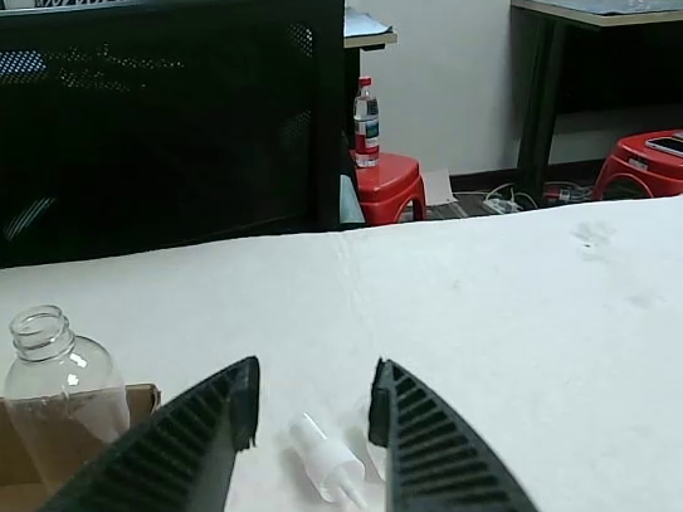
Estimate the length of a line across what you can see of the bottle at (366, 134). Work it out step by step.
Actual size ≈ 20.5 cm
Edge pixels: (365, 77), (367, 166)
Size in the image = √((367 − 365)² + (166 − 77)²) = 89 px
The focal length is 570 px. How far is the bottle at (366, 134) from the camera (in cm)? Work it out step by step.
Distance from the camera = focal length × actual size ÷ size in the image = 570 × 20.5 ÷ 89 = 131.3 cm
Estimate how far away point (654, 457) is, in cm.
25.7
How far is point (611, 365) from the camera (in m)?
0.310
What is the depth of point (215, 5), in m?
0.465
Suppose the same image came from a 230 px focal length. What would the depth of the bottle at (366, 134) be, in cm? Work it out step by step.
Distance from the camera = focal length × actual size ÷ size in the image = 230 × 20.5 ÷ 89 = 53.0 cm
